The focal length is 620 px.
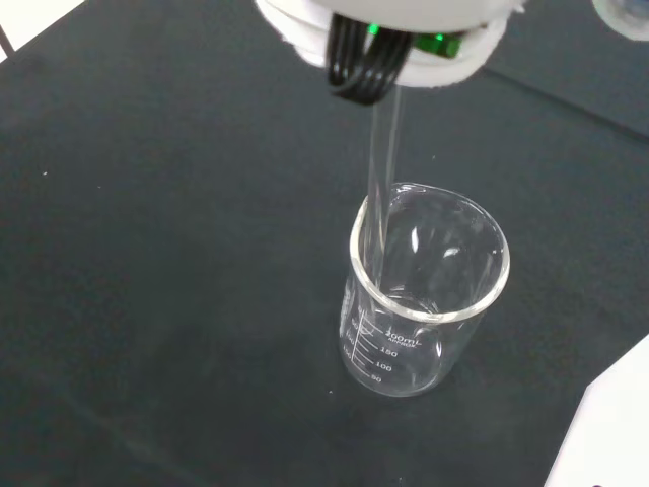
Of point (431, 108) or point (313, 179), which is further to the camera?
point (431, 108)

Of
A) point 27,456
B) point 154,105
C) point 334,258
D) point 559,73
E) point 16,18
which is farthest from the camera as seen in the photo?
point 16,18

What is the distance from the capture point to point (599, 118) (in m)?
0.454

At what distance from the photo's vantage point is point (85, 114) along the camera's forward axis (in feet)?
1.380

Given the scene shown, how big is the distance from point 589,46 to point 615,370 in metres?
0.304

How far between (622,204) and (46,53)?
1.357 ft

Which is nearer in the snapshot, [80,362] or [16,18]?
[80,362]

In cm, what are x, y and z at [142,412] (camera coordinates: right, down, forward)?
(-9.3, 8.4, 31.3)

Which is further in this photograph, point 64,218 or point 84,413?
point 64,218

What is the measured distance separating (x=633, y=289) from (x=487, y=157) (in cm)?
12.5

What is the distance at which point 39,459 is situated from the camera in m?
0.297

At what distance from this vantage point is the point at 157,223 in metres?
0.376

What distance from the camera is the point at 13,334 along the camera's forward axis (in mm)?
331

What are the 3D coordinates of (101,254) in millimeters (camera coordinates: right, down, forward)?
(-131, 6, 362)

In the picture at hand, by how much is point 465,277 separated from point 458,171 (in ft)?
0.459

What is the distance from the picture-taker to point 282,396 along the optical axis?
32.2cm

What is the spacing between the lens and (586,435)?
28.7cm

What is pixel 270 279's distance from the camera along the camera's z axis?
14.18 inches

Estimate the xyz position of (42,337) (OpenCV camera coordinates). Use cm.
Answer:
(-15.1, 4.9, 33.1)

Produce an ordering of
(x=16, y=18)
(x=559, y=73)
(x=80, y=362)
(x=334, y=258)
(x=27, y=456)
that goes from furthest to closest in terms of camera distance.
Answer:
(x=16, y=18), (x=559, y=73), (x=334, y=258), (x=80, y=362), (x=27, y=456)

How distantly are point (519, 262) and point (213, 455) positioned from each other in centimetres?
21.0

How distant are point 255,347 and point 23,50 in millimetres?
290

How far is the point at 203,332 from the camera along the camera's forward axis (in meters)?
0.339
